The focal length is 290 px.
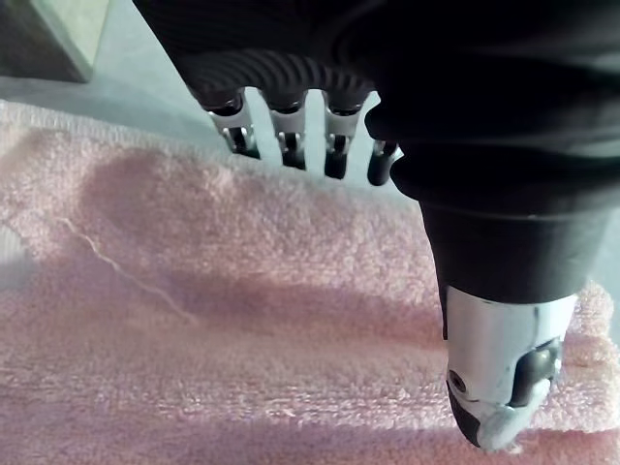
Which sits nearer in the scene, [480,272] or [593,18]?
[593,18]

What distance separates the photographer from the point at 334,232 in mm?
108

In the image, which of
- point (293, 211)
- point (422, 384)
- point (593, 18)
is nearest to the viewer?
point (593, 18)

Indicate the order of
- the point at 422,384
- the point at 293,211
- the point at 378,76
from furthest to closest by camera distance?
the point at 293,211 → the point at 422,384 → the point at 378,76

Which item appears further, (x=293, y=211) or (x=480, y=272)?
(x=293, y=211)

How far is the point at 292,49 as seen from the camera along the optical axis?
0.221 ft

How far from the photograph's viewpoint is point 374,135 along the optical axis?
0.222ft

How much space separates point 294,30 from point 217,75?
27mm

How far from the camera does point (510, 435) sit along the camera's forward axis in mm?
75

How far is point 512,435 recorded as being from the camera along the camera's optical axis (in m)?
0.076

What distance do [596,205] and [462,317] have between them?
33 mm

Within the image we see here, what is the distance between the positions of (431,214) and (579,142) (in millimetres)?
26

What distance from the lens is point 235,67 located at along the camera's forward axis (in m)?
0.075

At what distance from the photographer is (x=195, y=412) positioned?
0.272 ft

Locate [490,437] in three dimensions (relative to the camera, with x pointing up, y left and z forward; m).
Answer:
(-0.050, -0.044, 0.075)

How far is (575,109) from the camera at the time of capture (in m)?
0.044

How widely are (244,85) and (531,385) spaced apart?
104 mm

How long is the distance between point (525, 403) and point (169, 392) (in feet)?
0.304

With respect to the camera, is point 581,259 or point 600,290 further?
point 600,290

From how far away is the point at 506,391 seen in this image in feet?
0.225

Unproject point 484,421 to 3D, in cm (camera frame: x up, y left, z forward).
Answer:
(-4.5, -4.1, 7.3)

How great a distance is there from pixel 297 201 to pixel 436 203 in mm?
58

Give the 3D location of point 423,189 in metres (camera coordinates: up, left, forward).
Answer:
(0.011, -0.022, 0.061)
